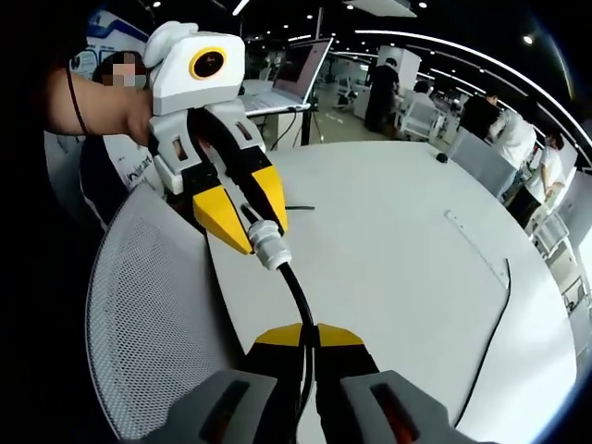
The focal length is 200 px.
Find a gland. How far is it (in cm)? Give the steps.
Position in the image: (266, 244)
Opposite edges: (254, 250), (282, 237)
Span in pixels = sqrt((282 - 254)^2 + (250 - 237)^2) = 31 px
True span ≈ 1.8 cm
Distance = focal length * true span / span in pixels = 200 * 1.8 / 31 = 11.6 cm
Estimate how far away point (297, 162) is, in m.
0.55
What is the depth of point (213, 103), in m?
0.13
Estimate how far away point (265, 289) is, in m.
0.28
